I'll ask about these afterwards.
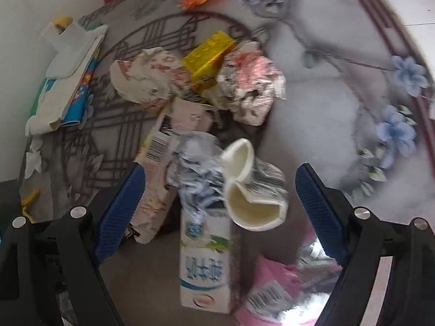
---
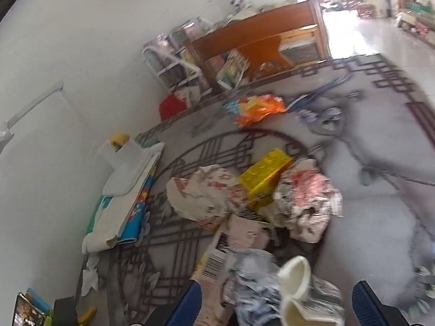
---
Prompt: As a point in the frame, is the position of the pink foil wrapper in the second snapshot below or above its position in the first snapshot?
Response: Below

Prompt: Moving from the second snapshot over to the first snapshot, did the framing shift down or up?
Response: Down

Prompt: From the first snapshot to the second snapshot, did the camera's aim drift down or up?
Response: Up

